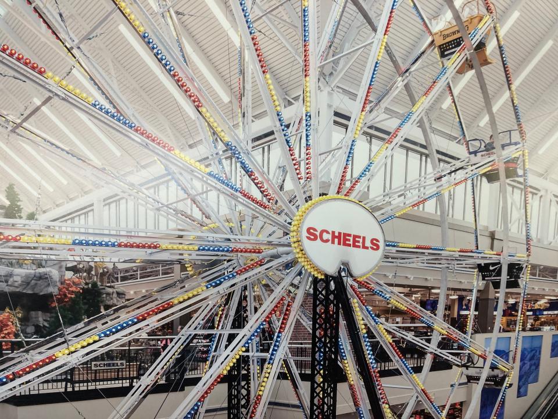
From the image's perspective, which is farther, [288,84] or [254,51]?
[288,84]

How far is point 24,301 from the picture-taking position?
2055 cm

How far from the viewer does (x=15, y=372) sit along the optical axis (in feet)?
23.3

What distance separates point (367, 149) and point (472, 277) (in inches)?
361

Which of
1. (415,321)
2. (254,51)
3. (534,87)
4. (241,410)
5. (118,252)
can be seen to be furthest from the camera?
(415,321)

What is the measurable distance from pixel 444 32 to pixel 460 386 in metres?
13.6

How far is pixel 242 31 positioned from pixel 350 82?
45.1ft

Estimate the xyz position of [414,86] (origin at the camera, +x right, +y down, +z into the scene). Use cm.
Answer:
(573, -522, 2255)

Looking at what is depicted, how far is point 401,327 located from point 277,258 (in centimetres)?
2067

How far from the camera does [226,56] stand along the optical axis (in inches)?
840

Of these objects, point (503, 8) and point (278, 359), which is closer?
point (278, 359)

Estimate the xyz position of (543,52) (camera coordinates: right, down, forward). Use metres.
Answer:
(11.65, -6.89, 23.38)

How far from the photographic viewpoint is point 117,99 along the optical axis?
31.8 feet

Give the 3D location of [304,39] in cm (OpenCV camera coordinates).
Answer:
(44, -290, 909)

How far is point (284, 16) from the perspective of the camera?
19.5m

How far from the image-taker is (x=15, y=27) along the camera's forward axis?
21266 millimetres

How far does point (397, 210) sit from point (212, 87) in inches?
543

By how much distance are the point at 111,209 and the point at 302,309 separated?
2059 cm

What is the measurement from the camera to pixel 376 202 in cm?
1078

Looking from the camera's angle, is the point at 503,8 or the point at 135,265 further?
the point at 135,265

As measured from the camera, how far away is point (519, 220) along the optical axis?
105 feet

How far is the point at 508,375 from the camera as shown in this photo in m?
12.1

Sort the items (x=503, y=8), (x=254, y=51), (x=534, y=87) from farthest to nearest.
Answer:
(x=534, y=87) > (x=503, y=8) > (x=254, y=51)
